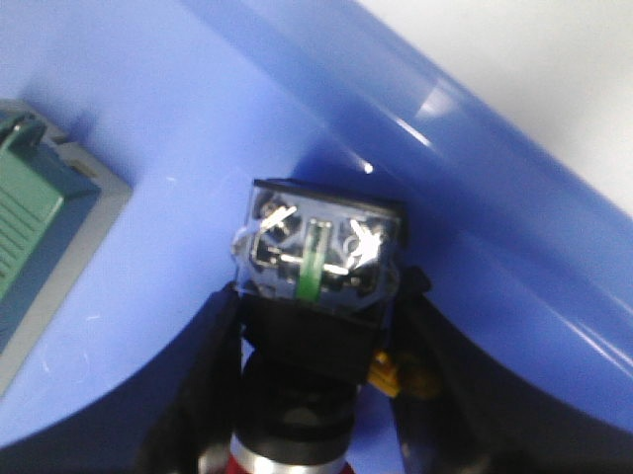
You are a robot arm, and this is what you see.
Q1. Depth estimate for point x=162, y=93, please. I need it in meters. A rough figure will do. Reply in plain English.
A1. It's about 0.14 m away.

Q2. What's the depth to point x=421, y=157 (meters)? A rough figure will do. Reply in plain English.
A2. Point x=421, y=157 sits about 0.12 m away.

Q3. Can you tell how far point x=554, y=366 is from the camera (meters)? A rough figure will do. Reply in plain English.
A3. Close to 0.13 m.

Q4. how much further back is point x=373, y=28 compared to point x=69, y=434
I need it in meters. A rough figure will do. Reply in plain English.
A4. Point x=373, y=28 is 0.04 m farther back.

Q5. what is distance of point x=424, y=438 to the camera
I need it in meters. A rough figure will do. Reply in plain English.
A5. 0.09 m from the camera.

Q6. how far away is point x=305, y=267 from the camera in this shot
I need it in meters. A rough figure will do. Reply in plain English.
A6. About 0.11 m from the camera.

